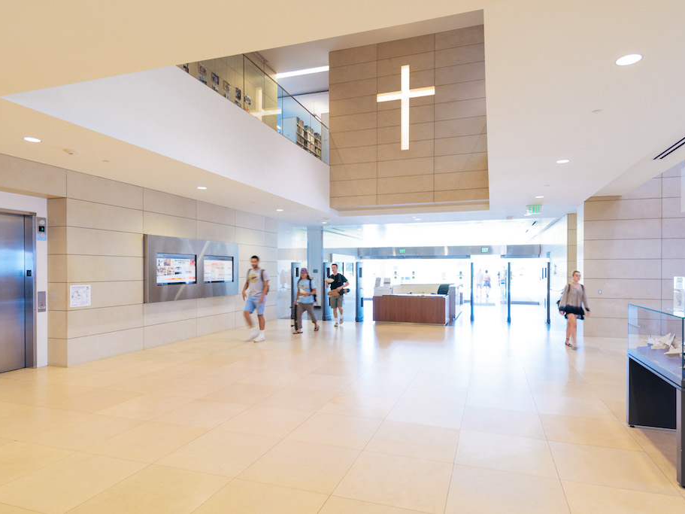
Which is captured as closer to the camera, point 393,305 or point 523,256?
point 393,305

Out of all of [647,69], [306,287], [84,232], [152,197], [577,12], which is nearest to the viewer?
[577,12]

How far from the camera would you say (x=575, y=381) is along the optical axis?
593 cm

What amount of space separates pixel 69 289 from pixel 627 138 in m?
8.28

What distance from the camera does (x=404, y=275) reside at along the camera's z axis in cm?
1888

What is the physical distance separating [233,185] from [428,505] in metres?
6.51

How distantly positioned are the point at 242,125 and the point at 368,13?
219 inches

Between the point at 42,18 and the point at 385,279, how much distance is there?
10.7 m

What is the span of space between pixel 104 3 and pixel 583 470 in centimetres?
472

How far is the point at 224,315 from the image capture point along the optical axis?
10.6 metres

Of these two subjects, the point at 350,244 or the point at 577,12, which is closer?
the point at 577,12

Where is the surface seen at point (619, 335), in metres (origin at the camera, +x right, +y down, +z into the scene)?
(6.50, 1.83, 9.81)

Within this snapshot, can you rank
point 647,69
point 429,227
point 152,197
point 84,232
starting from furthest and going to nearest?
point 429,227 > point 152,197 > point 84,232 > point 647,69

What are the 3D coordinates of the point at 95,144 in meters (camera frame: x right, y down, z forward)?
(-3.14, -1.43, 5.48)

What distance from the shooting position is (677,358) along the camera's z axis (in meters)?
3.37

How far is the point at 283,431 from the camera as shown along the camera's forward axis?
4142 mm

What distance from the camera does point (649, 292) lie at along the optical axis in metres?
9.60

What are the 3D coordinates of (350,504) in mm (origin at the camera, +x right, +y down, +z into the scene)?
(58, 1672, 2869)

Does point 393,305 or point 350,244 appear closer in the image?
point 393,305

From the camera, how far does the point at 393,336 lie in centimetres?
1003

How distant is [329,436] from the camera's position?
401cm

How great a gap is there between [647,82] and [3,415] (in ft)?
23.6

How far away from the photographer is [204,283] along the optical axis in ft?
31.9
